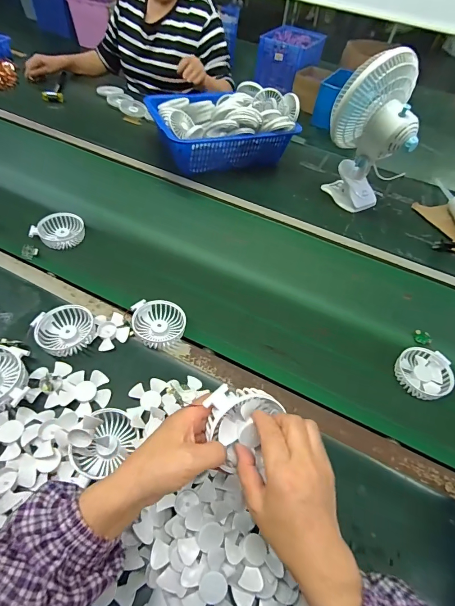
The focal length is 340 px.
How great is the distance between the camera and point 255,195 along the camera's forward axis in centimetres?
93.2

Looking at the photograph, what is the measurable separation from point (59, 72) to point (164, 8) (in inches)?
18.80

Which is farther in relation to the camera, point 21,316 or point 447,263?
point 447,263

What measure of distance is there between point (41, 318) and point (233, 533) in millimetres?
440

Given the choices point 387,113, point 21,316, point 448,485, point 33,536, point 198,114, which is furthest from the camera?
point 198,114

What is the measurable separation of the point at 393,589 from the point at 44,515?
12.55 inches

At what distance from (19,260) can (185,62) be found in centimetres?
76.2

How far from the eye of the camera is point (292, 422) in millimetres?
333

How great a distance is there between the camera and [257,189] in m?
0.963

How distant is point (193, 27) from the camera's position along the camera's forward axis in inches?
47.09

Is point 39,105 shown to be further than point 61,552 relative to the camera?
Yes

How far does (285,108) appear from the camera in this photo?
38.32 inches

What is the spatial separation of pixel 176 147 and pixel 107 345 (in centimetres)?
56.9

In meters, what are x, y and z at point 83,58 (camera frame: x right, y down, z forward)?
(-0.579, -0.982, 1.358)

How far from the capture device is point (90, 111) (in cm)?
118.3

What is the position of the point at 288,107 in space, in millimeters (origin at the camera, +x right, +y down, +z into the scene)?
(175, -562, 970)

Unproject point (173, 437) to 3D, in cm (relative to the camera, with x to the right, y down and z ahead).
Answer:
(-5.1, 12.6, 31.7)

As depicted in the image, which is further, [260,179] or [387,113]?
[260,179]

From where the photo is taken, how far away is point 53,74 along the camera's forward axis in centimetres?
131.6

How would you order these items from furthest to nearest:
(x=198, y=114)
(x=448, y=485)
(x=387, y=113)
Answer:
(x=198, y=114) > (x=387, y=113) > (x=448, y=485)

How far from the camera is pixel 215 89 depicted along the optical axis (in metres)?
1.144

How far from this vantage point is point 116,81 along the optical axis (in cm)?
150.0

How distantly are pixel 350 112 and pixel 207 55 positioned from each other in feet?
2.481
